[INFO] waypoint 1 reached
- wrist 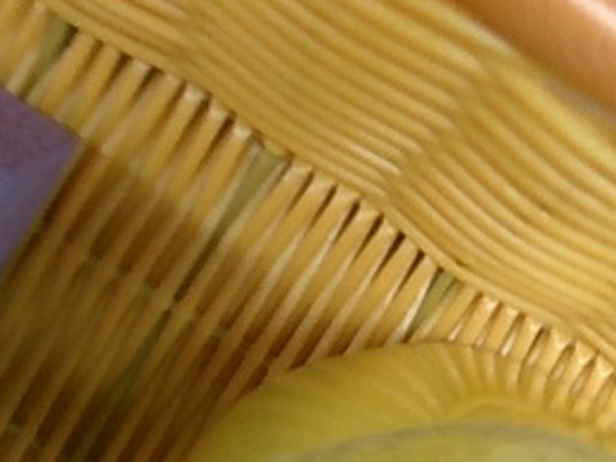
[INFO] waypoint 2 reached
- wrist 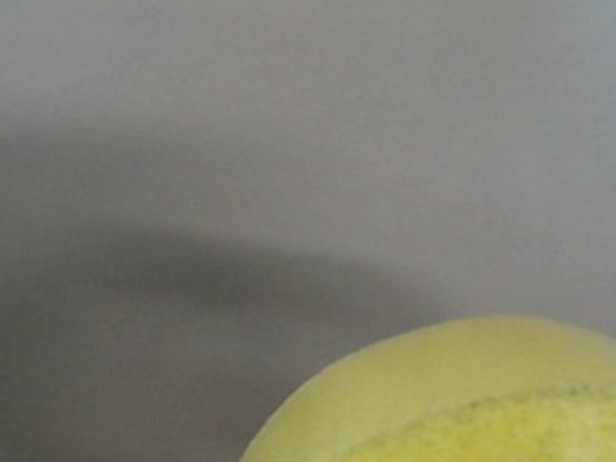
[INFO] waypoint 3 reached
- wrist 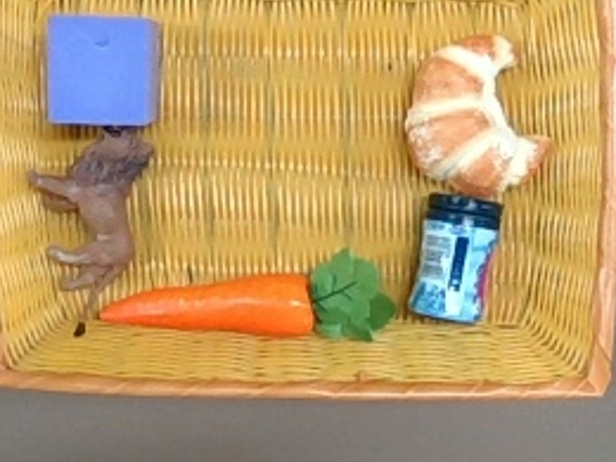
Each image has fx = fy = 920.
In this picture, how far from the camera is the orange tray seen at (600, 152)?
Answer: Around 55.8cm
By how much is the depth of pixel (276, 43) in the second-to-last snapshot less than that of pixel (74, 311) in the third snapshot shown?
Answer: 28.3cm
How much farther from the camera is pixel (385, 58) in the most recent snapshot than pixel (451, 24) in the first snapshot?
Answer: 50.1cm
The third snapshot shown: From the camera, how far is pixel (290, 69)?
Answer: Around 60.9cm
